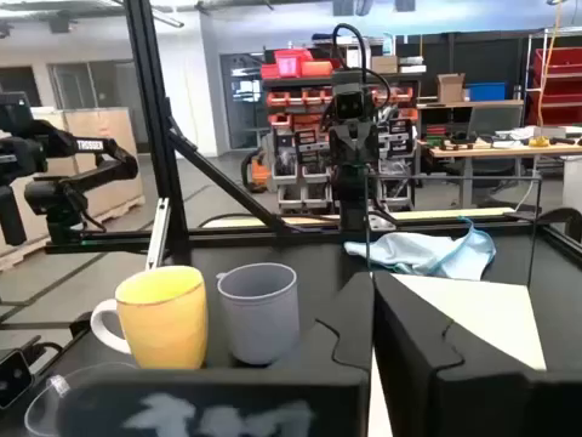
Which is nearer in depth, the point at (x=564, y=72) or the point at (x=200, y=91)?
The point at (x=564, y=72).

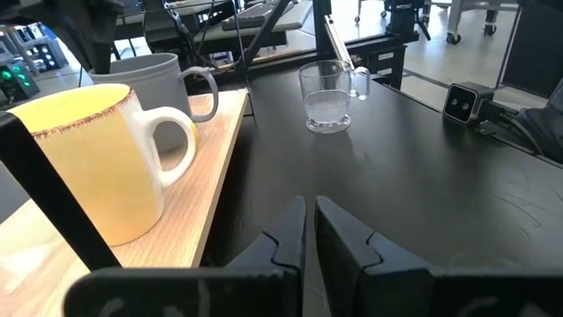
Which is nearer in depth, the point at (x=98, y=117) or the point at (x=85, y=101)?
The point at (x=98, y=117).

